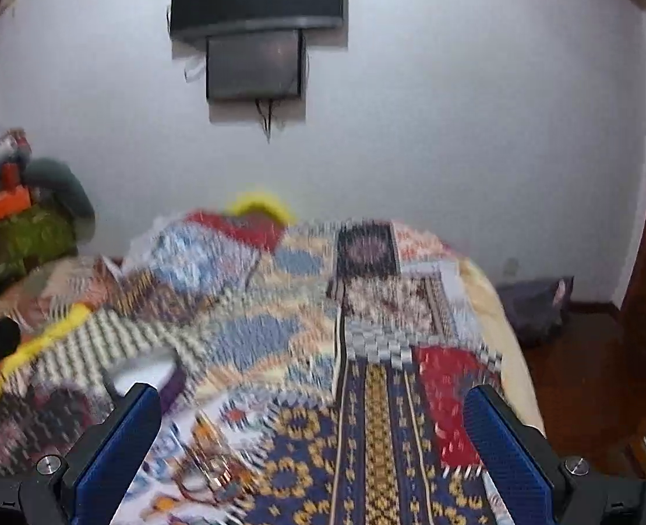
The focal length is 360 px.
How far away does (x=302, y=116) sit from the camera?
55.89 inches

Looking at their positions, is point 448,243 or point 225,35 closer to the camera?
point 225,35

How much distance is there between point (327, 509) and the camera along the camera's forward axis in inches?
8.33

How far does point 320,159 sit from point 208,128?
0.508m

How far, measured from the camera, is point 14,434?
0.869 feet

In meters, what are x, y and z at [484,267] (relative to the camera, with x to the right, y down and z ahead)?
(0.796, 0.016, 1.647)

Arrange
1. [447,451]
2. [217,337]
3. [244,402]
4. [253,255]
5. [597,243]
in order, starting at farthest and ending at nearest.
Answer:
1. [597,243]
2. [253,255]
3. [217,337]
4. [244,402]
5. [447,451]

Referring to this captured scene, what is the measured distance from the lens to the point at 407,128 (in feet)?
4.655

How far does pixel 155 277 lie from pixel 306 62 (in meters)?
1.129

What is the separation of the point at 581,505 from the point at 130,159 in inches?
71.54

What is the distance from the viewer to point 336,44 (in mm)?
1295

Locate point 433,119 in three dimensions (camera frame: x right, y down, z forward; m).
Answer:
(0.468, -0.610, 1.399)

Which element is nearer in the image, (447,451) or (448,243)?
(447,451)

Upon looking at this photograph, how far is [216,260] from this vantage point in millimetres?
734

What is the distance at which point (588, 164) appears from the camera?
139.9 centimetres

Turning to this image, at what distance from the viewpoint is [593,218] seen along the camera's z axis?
1501 millimetres

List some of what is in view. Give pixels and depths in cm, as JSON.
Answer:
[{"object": "jewelry", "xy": [210, 477], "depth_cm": 23.2}, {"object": "heart-shaped box", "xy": [149, 372], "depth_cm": 37.8}]

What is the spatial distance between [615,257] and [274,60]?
2037 millimetres
